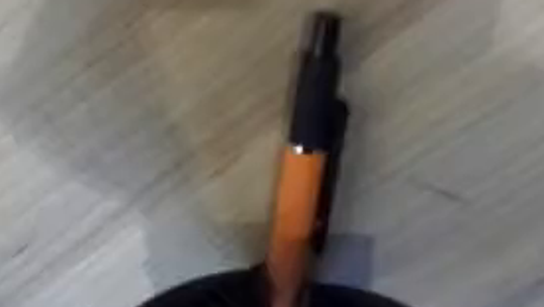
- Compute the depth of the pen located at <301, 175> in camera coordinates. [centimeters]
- about 18.6cm
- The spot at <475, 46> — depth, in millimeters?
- about 178mm
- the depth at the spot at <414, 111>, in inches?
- about 7.3in
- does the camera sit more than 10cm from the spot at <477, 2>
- yep
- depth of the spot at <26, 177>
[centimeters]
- about 19.6cm
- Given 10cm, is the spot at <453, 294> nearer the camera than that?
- nope
